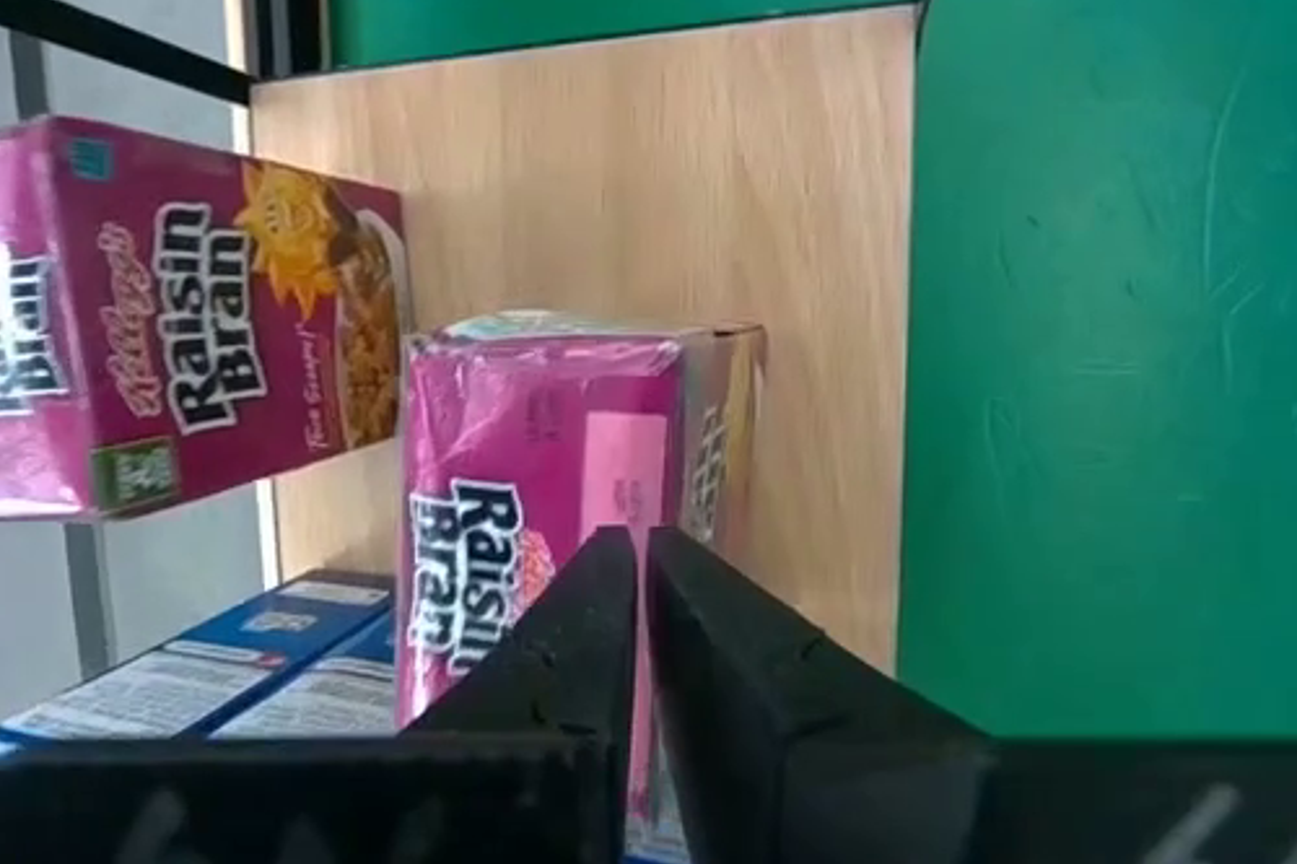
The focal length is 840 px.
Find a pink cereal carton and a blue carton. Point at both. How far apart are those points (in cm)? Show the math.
Pink cereal carton: at (154, 278), depth ≈ 16.2 cm
Blue carton: at (195, 681), depth ≈ 19.2 cm
Offset in the image plane ≈ 8.8 cm
Depth offset = 19.2 - 16.2 = 3.0 cm
Total distance = √(offset in the image plane² + depth offset²) = √(8.8² + 3.0²) = 9.3 cm
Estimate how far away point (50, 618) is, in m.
1.55
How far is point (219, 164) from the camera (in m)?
0.18
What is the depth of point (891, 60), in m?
0.20
